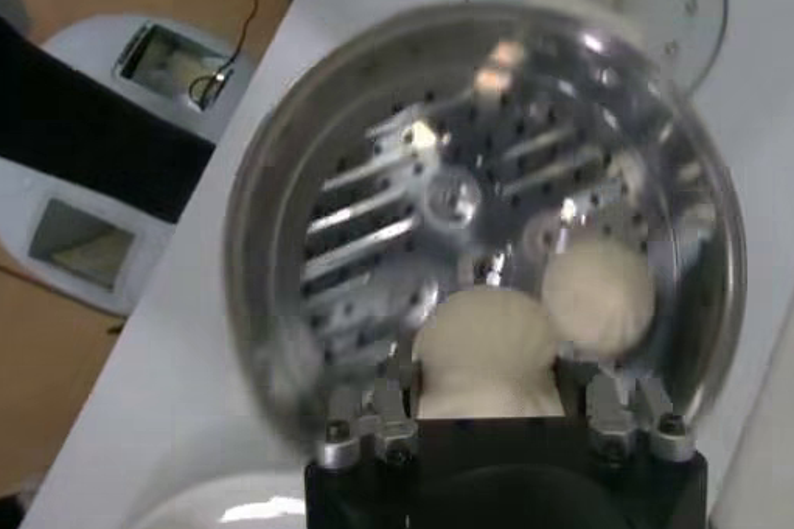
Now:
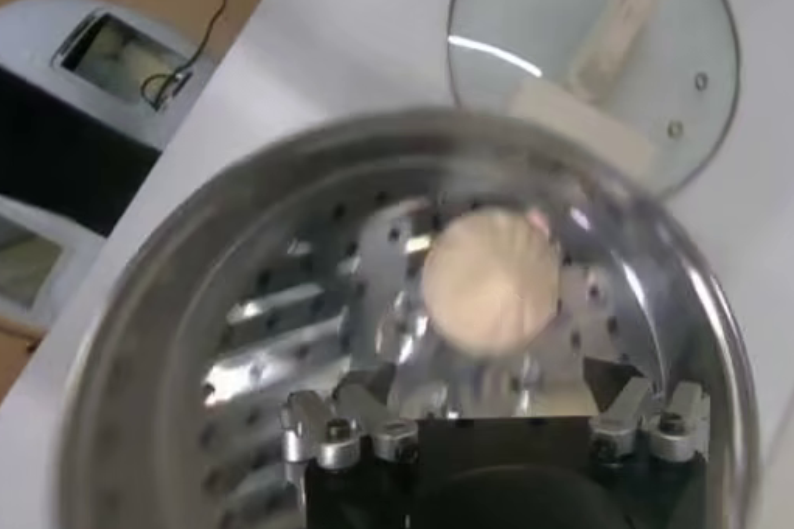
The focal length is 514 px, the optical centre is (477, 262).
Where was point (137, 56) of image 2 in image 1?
[182, 63]
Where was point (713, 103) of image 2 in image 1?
[705, 22]
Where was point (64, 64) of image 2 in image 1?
[123, 74]
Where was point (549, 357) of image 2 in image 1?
[575, 214]
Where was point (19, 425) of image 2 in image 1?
[147, 335]
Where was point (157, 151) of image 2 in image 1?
[211, 144]
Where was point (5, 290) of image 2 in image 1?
[90, 278]
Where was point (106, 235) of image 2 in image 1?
[174, 222]
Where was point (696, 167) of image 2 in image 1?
[694, 80]
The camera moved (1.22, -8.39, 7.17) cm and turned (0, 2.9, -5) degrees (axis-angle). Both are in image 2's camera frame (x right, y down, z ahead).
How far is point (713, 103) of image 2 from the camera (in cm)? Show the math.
In image 1: (705, 22)
Lens distortion: small
Corrected for the turn = (705, 22) rotated by (0, -2.9, 5) degrees = (694, 46)
Parallax in y = 46 - 103 = -57 px
Pixels from centre = 46 - 262 = -216 px
Depth = (focal length · move down - pixels from centre · move ahead) / parallax = (514 · (-8.39) - (-216) · 7.17) / (-57) = (-4312.46 - (-1548.72)) / (-57) = -2763.74 / (-57) = 48.5 cm
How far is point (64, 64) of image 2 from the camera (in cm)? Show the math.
In image 1: (123, 74)
Lens distortion: small
Corrected for the turn = (123, 74) rotated by (0, -2.9, 5) degrees = (102, 35)
Parallax in x = 102 - 64 = 38 px
Pixels from centre = 102 - 477 = -375 px
Depth = (focal length · move right - pixels from centre · move ahead) / parallax = (514 · 1.22 - (-375) · 7.17) / 38 = (627.08 - (-2688.75)) / 38 = 3315.83 / 38 = 87.3 cm
